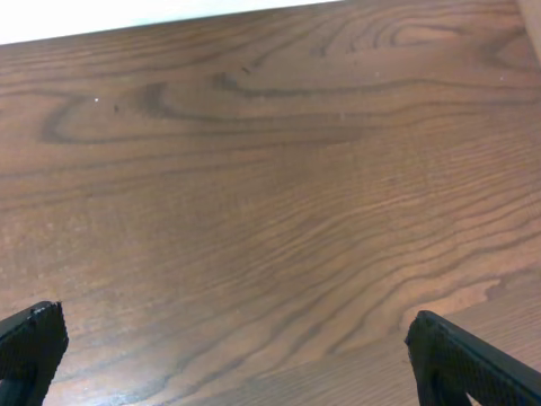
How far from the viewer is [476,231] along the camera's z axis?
40.6 cm

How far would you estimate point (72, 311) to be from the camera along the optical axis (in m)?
0.293

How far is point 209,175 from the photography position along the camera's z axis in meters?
0.343

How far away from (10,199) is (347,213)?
31.0 cm

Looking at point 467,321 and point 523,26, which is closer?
point 467,321

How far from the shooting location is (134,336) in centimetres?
30.2

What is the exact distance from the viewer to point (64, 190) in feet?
1.006

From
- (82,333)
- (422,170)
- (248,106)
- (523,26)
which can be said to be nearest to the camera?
(82,333)

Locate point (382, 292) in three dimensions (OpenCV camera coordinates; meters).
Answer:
(0.107, 0.087, 0.367)

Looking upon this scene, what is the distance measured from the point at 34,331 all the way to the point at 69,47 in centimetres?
33.4

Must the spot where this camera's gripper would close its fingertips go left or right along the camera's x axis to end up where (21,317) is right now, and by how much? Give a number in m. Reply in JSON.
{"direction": "left", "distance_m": 0.049}

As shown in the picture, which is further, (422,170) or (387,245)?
(422,170)

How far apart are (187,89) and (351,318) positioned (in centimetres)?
27.0

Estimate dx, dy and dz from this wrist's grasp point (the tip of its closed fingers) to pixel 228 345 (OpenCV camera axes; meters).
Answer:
(-0.028, 0.092, 0.227)

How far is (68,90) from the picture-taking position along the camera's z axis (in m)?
0.321

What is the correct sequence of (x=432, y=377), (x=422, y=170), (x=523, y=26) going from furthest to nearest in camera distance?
(x=523, y=26) → (x=422, y=170) → (x=432, y=377)

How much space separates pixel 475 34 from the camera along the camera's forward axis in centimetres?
45.4

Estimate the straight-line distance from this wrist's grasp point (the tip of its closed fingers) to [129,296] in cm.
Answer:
24.5

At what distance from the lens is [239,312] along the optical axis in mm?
328

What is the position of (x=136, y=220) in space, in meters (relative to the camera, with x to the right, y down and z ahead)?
(-0.120, 0.016, 0.319)

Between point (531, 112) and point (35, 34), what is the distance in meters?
0.542

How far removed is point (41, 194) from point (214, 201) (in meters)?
0.154

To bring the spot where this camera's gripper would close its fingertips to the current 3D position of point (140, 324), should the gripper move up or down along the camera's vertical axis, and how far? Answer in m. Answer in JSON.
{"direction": "down", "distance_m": 0.070}

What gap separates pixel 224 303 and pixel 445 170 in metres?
0.272

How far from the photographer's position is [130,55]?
342mm

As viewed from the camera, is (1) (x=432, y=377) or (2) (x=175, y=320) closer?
(1) (x=432, y=377)

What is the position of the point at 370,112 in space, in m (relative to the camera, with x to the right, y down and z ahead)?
(0.104, -0.096, 0.399)
